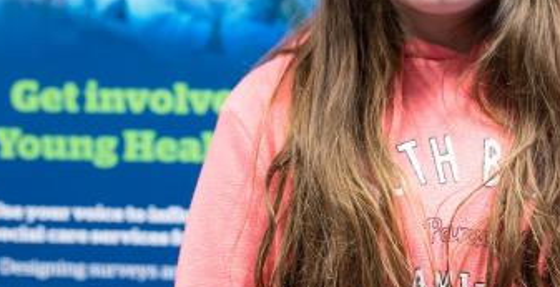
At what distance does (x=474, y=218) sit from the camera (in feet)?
3.79

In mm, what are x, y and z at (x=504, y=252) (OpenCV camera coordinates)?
(269, 131, 1124)

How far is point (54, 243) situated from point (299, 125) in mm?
1640

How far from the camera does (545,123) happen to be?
1.19 m

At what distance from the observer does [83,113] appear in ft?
8.54

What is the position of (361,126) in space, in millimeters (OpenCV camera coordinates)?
(106, -23, 1194)

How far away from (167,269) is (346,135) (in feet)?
5.21

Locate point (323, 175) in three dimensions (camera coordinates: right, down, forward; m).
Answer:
(0.05, 0.04, 1.15)

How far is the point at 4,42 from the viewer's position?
2.56 meters

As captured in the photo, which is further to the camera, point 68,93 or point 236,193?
point 68,93

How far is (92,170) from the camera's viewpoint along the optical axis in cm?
262

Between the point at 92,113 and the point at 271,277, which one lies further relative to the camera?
the point at 92,113

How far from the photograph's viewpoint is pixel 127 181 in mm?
2623

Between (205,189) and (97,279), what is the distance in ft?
5.13

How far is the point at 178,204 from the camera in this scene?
2.65m

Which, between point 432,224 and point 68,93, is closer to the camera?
point 432,224

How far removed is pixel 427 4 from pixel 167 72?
61.3 inches

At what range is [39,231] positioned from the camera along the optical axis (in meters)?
2.62

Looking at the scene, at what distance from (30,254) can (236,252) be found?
1.62 m

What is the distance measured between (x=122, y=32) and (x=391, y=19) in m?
1.47

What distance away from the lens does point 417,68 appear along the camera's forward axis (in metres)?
1.24
